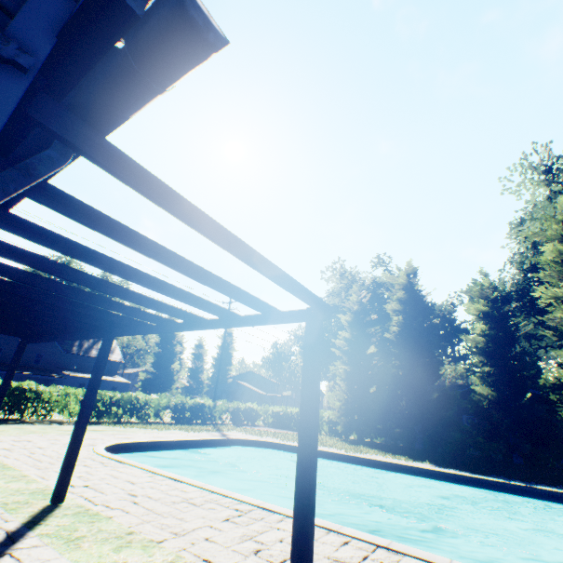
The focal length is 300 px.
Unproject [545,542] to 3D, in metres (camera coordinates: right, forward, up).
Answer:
(9.05, 10.08, -8.97)

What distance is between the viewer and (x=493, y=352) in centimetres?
1944

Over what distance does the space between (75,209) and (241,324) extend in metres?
2.52

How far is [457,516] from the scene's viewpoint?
1154 centimetres

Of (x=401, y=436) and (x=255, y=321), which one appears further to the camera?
(x=401, y=436)

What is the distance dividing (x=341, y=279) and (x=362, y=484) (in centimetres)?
2904

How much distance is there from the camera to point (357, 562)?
4016 millimetres

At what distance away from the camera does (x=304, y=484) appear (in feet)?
9.65

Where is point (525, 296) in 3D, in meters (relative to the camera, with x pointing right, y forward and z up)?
(22.71, 27.64, -1.42)

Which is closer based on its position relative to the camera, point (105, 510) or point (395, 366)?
point (105, 510)

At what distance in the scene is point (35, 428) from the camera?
1320 centimetres

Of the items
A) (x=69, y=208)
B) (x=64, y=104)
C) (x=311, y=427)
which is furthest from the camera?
(x=311, y=427)

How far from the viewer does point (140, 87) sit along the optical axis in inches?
58.2

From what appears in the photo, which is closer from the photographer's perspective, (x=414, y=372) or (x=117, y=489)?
(x=117, y=489)

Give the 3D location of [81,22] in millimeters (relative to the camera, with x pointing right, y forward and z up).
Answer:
(-828, 1246, 1069)

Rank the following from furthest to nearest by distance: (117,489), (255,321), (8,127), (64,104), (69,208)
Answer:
(117,489) > (255,321) > (69,208) > (64,104) > (8,127)

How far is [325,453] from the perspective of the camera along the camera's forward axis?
49.5 feet

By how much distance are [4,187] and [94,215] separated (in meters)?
0.88

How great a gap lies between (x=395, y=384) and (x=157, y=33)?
24.0 meters

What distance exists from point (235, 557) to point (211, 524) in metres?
1.16

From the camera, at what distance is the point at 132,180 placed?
72.8 inches

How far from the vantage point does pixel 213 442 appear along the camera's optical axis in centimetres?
1547

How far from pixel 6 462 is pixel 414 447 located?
23.6m
